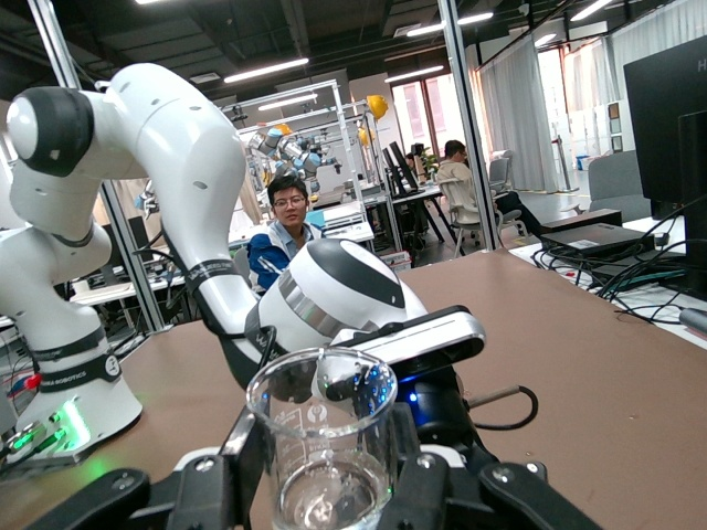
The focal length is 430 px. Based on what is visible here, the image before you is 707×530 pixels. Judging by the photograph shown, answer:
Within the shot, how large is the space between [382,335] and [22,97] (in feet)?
1.696

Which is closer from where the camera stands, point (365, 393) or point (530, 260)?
point (365, 393)

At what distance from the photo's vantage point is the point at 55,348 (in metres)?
0.705

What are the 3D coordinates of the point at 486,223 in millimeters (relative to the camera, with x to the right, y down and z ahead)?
(422, -140, 1382)

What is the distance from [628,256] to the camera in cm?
97.8

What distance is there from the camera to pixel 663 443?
1.521ft

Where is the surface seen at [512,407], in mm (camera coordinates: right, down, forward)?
(215, 195, 588)

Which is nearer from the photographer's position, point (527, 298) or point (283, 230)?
point (527, 298)

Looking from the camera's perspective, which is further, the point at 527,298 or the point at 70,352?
the point at 527,298

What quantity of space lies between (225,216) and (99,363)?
19.26 inches

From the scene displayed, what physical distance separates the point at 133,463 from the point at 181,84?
57.7cm

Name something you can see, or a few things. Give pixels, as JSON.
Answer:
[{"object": "clear cup", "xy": [324, 447]}]

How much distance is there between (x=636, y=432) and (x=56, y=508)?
57.1 cm

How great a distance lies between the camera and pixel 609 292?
0.875 metres

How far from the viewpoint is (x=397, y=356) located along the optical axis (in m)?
0.315

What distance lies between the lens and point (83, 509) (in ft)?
0.314

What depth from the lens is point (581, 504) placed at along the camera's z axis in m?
0.415

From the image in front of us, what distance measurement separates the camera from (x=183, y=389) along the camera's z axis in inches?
36.08
